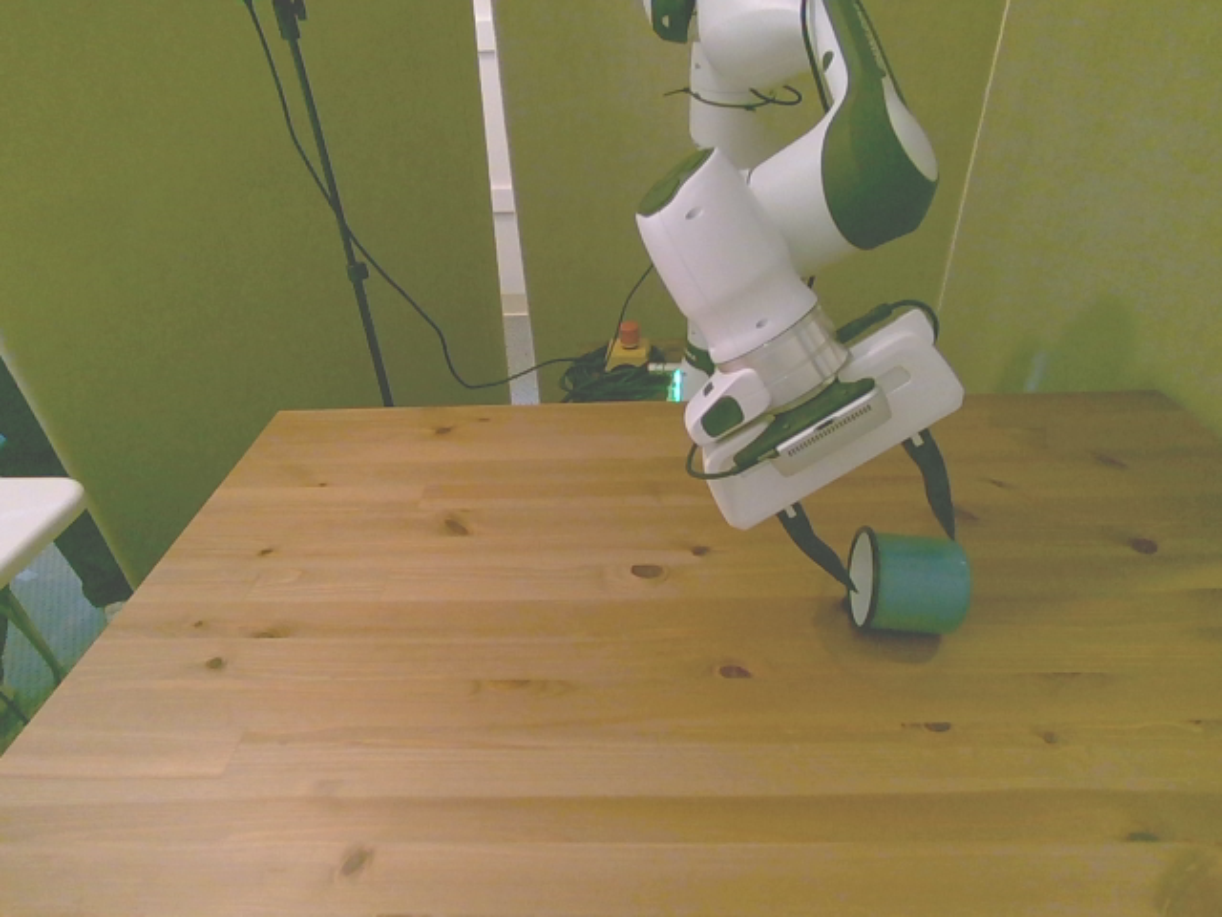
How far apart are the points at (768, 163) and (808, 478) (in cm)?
23.4
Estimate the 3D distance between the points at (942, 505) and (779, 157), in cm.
28.7
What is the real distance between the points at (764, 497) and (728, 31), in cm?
39.6
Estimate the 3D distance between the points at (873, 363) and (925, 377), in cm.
3.8
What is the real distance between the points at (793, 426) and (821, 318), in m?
0.083
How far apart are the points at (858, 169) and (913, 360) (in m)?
0.137
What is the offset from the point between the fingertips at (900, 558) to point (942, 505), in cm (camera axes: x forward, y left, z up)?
-2.9, -2.1, 4.5
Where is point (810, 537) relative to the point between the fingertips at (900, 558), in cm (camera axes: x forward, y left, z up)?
-1.3, 7.6, 1.8
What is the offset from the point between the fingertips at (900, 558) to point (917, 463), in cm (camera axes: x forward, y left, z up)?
-3.9, 0.2, 7.7
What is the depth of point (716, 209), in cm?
48.4
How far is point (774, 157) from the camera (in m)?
0.546
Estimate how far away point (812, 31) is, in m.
0.571
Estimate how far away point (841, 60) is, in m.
0.539
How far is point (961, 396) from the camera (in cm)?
53.7
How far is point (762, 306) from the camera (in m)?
0.503
